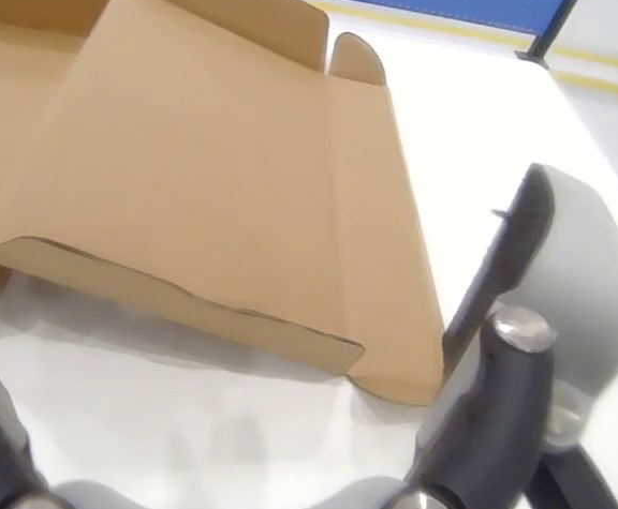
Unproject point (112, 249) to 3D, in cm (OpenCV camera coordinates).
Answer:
(-10.2, -0.1, 25.6)

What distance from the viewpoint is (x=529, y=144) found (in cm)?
50.8

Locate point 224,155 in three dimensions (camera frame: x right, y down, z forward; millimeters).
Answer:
(-58, -65, 340)

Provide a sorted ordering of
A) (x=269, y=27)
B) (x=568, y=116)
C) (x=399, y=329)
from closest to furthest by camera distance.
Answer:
(x=399, y=329) → (x=269, y=27) → (x=568, y=116)

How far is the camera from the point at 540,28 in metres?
2.481

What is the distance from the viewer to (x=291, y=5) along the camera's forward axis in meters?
0.446

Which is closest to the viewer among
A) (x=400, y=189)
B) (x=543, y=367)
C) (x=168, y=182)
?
(x=543, y=367)

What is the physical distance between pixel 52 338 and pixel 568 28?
283.6 centimetres

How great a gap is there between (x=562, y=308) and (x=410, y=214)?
0.314 metres

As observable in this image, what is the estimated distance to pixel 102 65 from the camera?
1.078ft

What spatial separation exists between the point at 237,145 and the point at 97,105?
0.322ft

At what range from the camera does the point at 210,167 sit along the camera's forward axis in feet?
1.074

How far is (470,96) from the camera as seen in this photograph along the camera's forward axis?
1.767ft

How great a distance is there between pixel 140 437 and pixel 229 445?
4.4cm

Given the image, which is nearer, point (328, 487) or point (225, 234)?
point (328, 487)

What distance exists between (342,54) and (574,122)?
0.257m

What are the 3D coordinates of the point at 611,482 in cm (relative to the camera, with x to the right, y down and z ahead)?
(16.3, 12.4, 31.1)

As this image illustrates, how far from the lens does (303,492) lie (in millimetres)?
264

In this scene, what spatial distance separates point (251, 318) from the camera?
236 millimetres

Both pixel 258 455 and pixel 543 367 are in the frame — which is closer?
pixel 543 367

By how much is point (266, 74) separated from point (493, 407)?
15.57 inches

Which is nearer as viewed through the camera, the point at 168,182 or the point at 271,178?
the point at 168,182

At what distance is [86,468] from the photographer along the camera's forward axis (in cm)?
24.3
